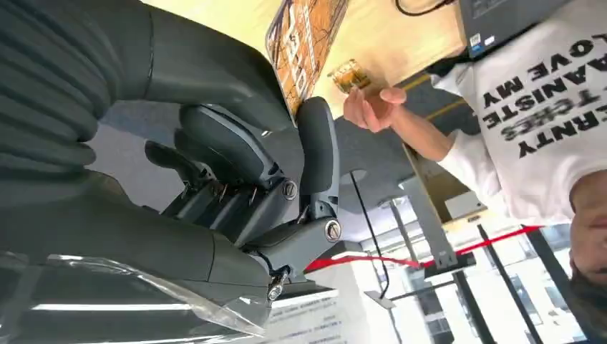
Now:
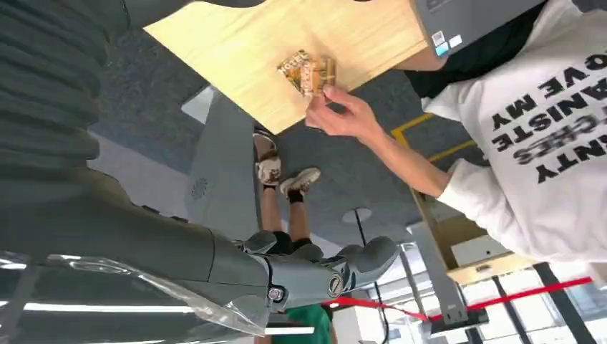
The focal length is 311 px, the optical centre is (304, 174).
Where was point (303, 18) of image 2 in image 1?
[356, 35]
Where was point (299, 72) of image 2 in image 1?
[346, 77]
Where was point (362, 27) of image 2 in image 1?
[406, 37]
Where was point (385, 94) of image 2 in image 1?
hidden
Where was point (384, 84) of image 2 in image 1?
hidden
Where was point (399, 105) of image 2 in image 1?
hidden
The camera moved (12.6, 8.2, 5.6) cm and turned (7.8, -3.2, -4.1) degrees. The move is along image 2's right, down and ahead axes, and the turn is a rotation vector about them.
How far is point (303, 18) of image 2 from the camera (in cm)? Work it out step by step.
Match in image 1: (356, 35)
Lens distortion: small
Without the rotation = (356, 35) rotated by (-7.8, 3.2, 4.1) degrees = (379, 86)
Parallax in x = 379 - 303 = 76 px
Pixels from centre = 379 - 304 = 75 px
Depth = (focal length × move right - pixels from centre × move ahead) / parallax = (311 × 12.6 - 75 × 5.6) / 76 = (3918.6 - 420) / 76 = 3498.6 / 76 = 46.0 cm
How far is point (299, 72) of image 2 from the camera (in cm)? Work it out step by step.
Match in image 1: (346, 77)
Lens distortion: small
Without the rotation = (346, 77) rotated by (-7.8, 3.2, 4.1) degrees = (367, 125)
Parallax in x = 367 - 299 = 68 px
Pixels from centre = 367 - 304 = 63 px
Depth = (focal length × move right - pixels from centre × move ahead) / parallax = (311 × 12.6 - 63 × 5.6) / 68 = (3918.6 - 352.8) / 68 = 3565.8 / 68 = 52.4 cm
